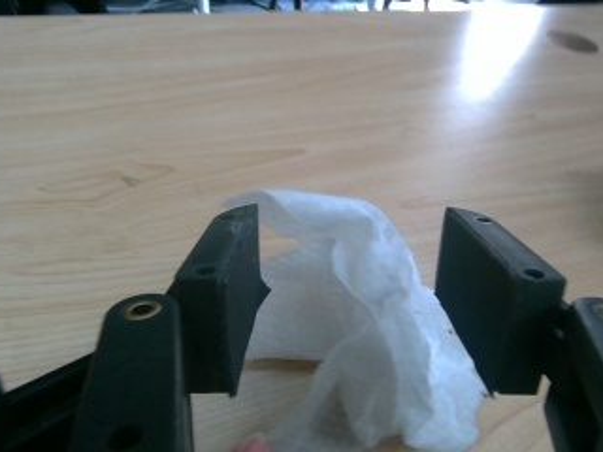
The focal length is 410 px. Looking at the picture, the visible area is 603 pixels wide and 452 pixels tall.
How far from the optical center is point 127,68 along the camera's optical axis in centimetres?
27.6

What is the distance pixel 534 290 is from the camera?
0.071m

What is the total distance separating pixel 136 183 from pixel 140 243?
4.0 cm

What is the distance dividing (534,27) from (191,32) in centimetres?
33.5

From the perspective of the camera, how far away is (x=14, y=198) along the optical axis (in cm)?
19.1

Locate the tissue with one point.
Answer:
(366, 311)

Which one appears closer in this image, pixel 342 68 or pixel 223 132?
pixel 223 132

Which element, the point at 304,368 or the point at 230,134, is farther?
the point at 230,134

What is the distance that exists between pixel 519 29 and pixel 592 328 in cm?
42.8

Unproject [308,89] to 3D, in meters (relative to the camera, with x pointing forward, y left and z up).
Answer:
(0.280, -0.005, 0.093)

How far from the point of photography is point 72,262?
0.559 ft

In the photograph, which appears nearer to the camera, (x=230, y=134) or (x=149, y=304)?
(x=149, y=304)

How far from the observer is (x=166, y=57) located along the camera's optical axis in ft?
0.955

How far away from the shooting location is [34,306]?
0.156m

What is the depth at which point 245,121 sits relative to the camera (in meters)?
0.248

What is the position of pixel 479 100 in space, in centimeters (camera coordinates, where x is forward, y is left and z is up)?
(29.3, -12.9, 9.1)

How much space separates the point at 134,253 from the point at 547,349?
0.512ft

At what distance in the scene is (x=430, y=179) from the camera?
0.745 ft
